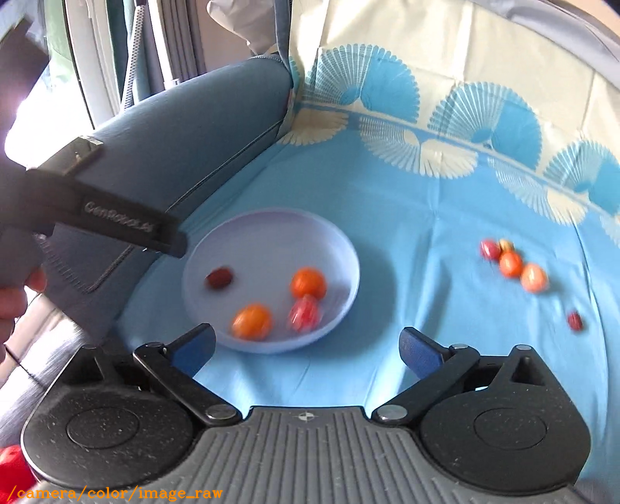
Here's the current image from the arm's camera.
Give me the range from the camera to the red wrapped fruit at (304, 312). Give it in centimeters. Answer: 27.4 centimetres from the camera.
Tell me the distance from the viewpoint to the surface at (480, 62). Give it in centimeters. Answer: About 40.7 centimetres from the camera.
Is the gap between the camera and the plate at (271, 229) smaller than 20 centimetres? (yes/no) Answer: No.
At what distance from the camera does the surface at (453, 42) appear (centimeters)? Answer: Depth: 40.7 centimetres.
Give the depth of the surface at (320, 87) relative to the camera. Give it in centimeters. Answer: Around 55.9 centimetres.
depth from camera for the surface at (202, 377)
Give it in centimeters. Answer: Estimated at 25.3 centimetres.
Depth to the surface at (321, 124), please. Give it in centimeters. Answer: That's 59.4 centimetres.
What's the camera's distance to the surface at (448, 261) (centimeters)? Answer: That's 34.9 centimetres.
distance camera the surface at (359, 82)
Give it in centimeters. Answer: Estimated at 53.1 centimetres.
